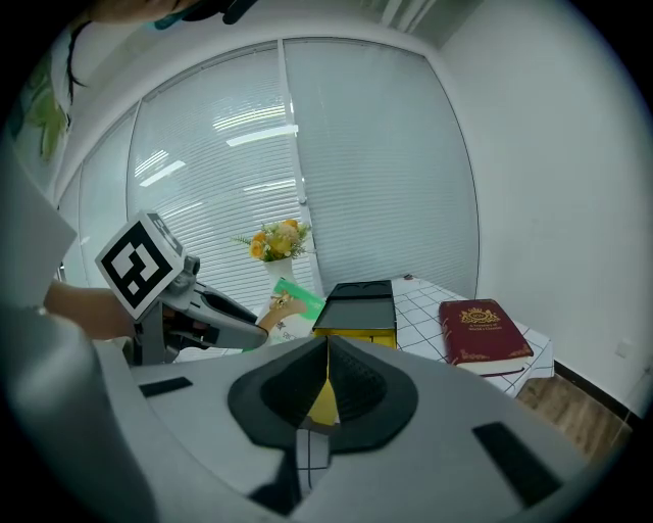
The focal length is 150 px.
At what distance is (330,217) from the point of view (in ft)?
2.19

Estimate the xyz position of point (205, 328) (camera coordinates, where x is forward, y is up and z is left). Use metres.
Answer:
(0.122, -0.068, 0.122)

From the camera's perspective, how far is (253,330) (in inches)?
6.31

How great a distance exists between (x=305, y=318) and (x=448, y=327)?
316 mm

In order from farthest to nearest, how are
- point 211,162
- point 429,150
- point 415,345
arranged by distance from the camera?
point 429,150 > point 211,162 > point 415,345

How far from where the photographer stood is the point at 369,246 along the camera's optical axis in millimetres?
710

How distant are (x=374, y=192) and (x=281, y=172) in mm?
438

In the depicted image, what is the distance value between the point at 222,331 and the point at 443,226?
39.65 inches

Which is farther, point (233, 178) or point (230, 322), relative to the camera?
point (233, 178)

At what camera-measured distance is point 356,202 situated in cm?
67.0

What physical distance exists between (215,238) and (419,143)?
116.0 cm

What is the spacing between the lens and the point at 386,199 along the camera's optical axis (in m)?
0.68

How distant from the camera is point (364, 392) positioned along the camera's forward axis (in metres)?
0.06

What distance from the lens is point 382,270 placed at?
736 mm

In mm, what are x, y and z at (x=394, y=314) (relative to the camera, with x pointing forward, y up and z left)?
(345, -131, -161)

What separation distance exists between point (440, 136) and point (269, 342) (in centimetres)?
123.2

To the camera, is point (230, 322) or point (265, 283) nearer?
point (230, 322)

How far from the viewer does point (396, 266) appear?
74.2 centimetres

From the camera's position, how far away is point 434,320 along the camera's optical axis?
0.37m

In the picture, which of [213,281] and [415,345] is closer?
[415,345]

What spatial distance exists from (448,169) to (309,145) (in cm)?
79.7

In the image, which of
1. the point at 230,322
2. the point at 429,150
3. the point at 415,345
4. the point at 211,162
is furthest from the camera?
the point at 429,150

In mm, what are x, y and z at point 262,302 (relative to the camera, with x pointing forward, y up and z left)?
(697, -208, 314)
